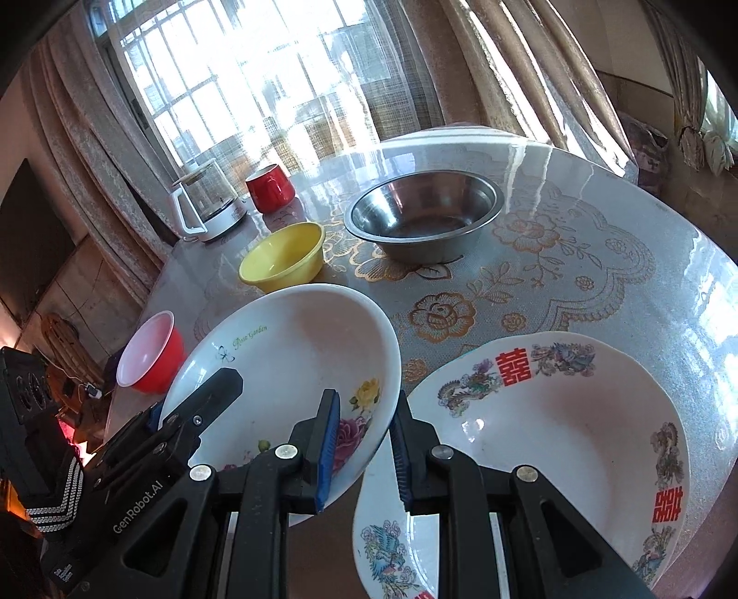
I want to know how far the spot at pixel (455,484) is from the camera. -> 2.5 in
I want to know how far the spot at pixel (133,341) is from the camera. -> 11.5 in
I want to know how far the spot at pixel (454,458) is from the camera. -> 2.9 in
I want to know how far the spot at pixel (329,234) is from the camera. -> 15.6 in
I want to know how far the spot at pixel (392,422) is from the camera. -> 3.9 in
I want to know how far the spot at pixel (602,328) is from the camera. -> 6.8 in
